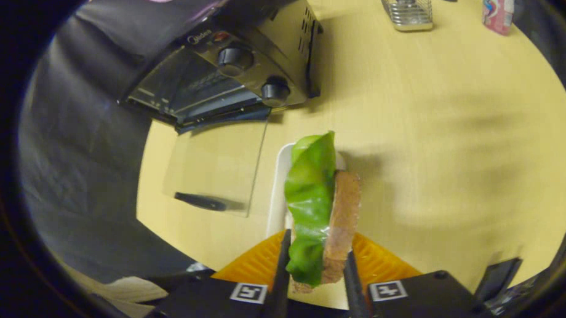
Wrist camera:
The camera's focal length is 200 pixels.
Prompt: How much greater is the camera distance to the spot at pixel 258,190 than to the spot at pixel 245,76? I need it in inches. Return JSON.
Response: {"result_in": 3.5}

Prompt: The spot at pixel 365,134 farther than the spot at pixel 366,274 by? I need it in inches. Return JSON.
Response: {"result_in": 6.5}

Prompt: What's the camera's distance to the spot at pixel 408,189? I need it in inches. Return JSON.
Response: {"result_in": 7.9}

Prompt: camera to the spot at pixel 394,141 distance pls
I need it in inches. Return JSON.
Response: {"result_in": 8.7}

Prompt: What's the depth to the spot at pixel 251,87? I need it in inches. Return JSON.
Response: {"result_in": 9.5}

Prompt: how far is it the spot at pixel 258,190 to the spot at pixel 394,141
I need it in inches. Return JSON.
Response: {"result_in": 8.3}

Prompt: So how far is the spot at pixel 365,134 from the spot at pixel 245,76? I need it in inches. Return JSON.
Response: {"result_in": 6.7}

